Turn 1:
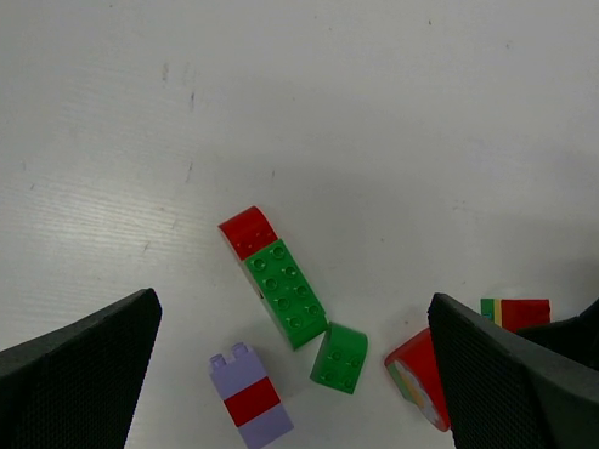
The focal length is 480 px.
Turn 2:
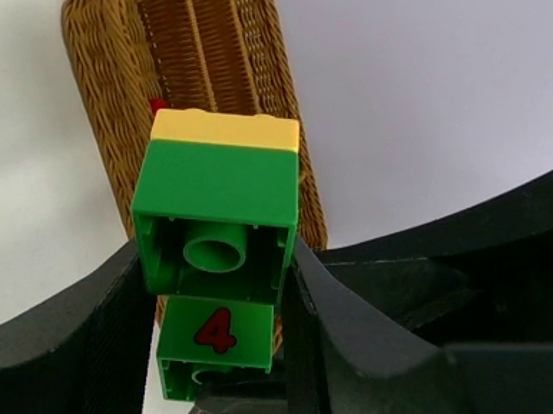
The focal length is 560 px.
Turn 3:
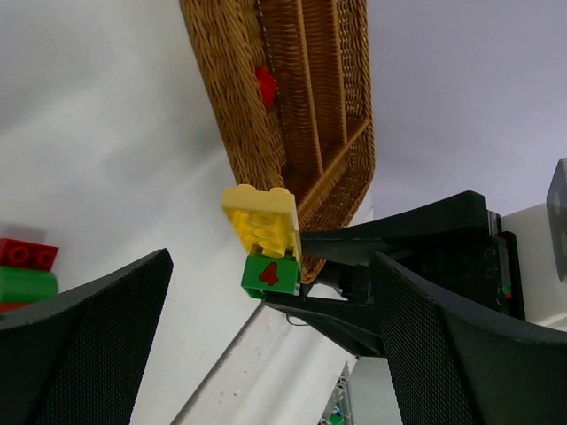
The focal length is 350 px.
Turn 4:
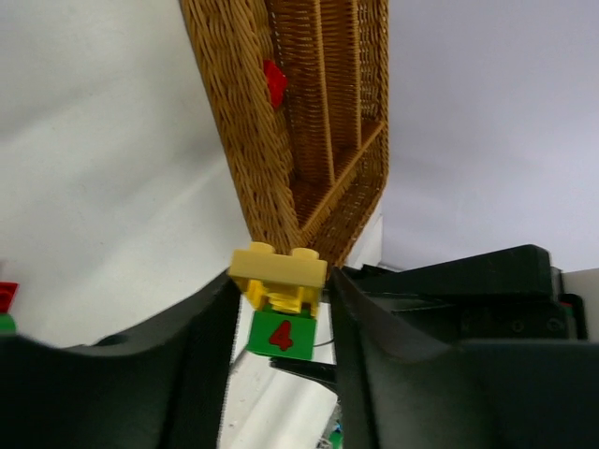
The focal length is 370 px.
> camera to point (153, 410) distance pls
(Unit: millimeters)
Roughly 62 millimetres
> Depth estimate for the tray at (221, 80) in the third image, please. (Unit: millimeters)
Roughly 321 millimetres
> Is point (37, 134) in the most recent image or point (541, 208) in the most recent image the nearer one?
Point (37, 134) in the most recent image
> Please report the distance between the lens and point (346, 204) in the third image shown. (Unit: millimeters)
Roughly 590 millimetres
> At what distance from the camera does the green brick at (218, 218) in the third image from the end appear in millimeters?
Roughly 102 millimetres
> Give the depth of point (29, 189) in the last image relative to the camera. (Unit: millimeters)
Roughly 204 millimetres
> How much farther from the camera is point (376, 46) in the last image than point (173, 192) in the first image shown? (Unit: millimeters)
121 millimetres
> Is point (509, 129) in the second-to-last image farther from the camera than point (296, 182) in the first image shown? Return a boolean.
True
